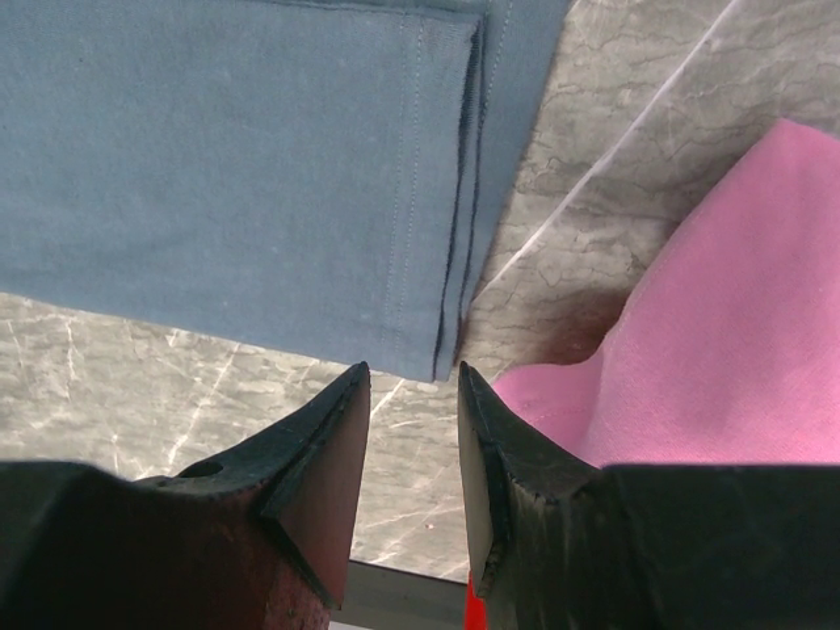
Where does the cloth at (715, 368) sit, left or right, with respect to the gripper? Right.
